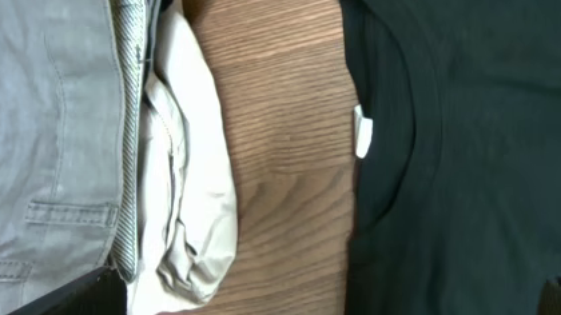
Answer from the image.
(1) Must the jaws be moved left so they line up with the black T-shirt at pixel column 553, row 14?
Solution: No.
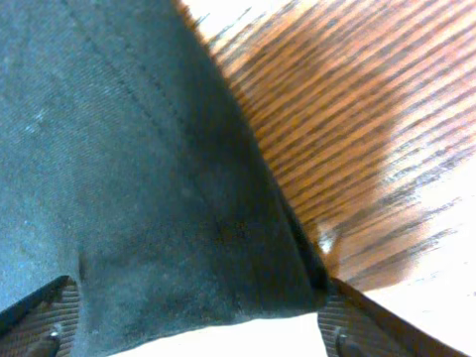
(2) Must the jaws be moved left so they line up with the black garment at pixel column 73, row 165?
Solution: Yes.
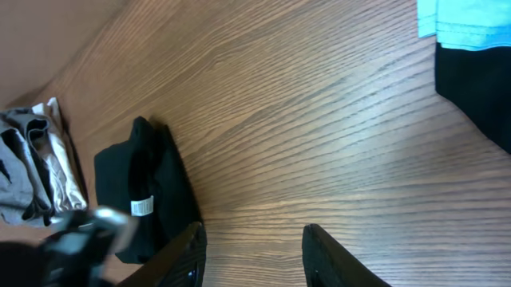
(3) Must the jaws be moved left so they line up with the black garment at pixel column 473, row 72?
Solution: No.
